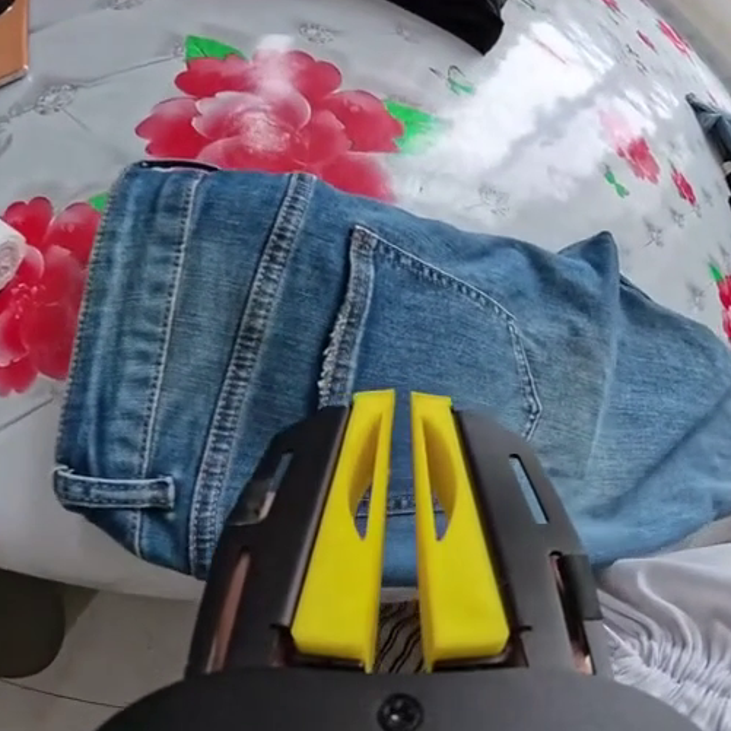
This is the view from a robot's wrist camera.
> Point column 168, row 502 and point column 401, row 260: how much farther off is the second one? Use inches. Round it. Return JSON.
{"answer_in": 2}
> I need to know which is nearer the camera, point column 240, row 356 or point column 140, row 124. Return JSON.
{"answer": "point column 240, row 356"}
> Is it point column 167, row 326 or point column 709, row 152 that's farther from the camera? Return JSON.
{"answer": "point column 709, row 152"}
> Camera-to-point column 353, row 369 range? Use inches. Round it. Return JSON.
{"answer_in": 9}
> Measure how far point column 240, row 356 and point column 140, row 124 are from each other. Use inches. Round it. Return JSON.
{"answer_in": 8}
